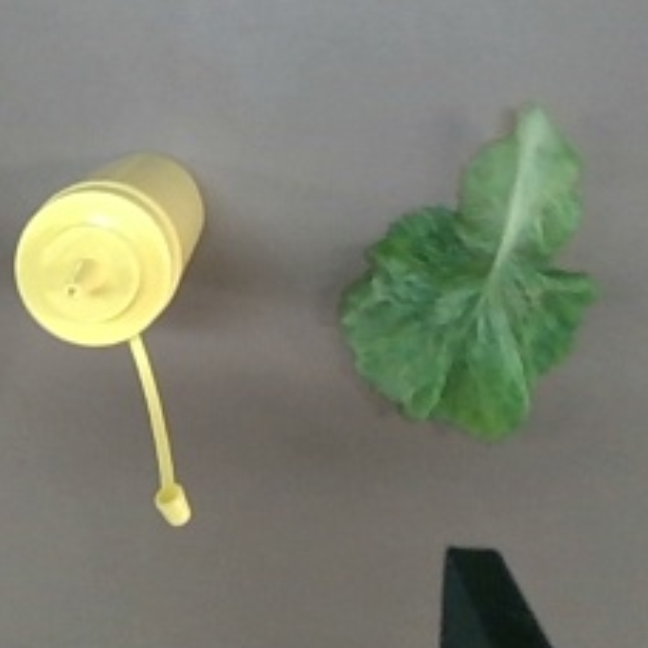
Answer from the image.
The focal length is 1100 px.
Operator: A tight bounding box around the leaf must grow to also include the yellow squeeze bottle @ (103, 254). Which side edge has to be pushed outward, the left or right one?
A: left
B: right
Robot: A
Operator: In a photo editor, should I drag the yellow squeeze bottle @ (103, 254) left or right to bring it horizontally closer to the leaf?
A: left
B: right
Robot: B
